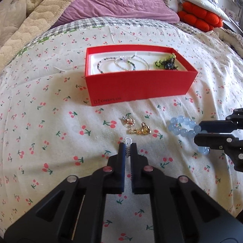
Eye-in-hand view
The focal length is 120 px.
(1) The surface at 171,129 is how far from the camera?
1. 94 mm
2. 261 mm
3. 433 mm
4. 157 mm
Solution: 4. 157 mm
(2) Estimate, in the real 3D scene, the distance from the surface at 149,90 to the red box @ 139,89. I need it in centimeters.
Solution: 1.7 cm
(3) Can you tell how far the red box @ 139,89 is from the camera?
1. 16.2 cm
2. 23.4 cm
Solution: 1. 16.2 cm
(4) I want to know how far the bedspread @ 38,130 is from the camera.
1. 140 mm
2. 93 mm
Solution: 1. 140 mm
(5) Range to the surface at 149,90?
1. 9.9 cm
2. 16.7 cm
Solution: 2. 16.7 cm
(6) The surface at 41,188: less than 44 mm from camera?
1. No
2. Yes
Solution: 1. No
